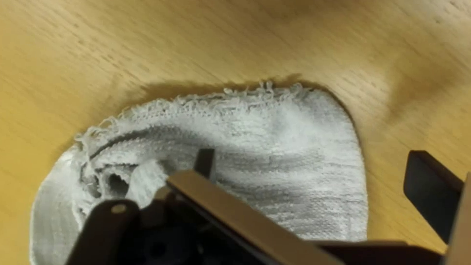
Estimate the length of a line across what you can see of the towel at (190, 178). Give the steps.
True span ≈ 20.5 cm
Opposite edges: (34, 201), (361, 154)
Span in pixels = √((361 − 34)² + (201 − 154)²) = 330 px
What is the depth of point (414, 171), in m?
0.154
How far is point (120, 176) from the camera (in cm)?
21.6
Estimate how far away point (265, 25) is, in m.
0.175
